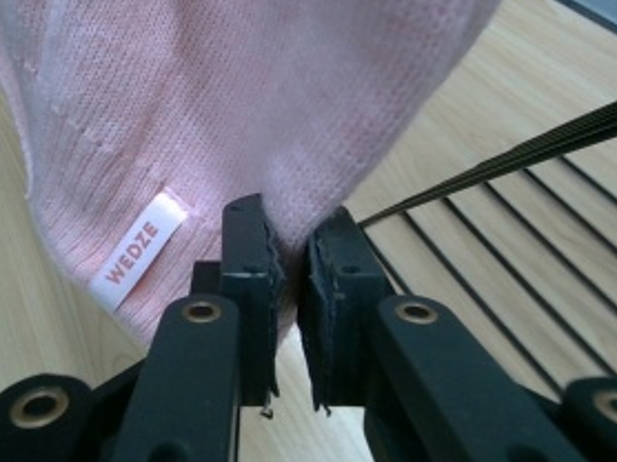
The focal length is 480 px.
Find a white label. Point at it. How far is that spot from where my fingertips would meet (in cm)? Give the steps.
Where the fingertips would meet: at (279, 232), depth ≈ 11.2 cm
White label: at (138, 249), depth ≈ 15.2 cm
Ahead = object depth - fingertip depth = 15.2 - 11.2 = 4.0 cm
Right of the fingertips ≈ -4.1 cm
Down from the fingertips ≈ 0.8 cm
Total distance = √(ahead² + right² + down²) = √(4.0² + (-4.1)² + 0.8²) = 5.8 cm
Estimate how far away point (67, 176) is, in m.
0.15
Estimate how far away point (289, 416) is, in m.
0.24
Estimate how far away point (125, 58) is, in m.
0.14
